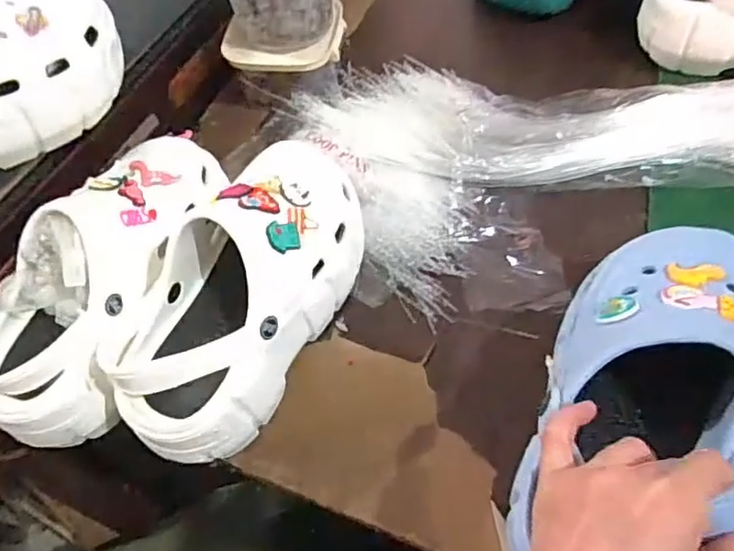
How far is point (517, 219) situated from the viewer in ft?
1.722

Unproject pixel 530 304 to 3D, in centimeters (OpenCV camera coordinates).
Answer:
(12.7, 2.3, 48.5)

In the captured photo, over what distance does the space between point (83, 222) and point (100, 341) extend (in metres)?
0.080

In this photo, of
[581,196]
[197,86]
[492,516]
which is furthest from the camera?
[197,86]

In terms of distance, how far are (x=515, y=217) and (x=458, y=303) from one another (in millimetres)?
100

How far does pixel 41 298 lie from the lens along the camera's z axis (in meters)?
0.434

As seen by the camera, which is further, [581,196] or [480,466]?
[581,196]

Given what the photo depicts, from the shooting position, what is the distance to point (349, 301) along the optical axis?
0.491m

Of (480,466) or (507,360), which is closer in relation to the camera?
(480,466)

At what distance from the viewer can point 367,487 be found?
41.9 centimetres

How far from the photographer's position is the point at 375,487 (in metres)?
0.418

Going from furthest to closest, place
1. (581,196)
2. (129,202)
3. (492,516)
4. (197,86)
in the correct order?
1. (197,86)
2. (581,196)
3. (129,202)
4. (492,516)

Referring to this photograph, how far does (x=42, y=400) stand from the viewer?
41.0cm

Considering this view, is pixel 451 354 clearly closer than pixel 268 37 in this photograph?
Yes

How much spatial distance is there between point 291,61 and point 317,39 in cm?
3.3

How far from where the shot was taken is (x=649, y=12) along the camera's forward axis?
597 mm

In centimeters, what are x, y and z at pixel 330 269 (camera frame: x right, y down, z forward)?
(-2.6, -0.4, 45.3)

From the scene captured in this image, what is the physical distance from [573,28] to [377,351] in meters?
0.433

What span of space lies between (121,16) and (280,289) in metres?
0.417

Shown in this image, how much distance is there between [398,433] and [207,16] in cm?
43.3

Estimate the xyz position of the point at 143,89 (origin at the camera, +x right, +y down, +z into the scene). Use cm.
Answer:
(-20.5, -17.1, 56.9)

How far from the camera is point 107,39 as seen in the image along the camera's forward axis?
1.536 ft

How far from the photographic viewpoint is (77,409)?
414 millimetres
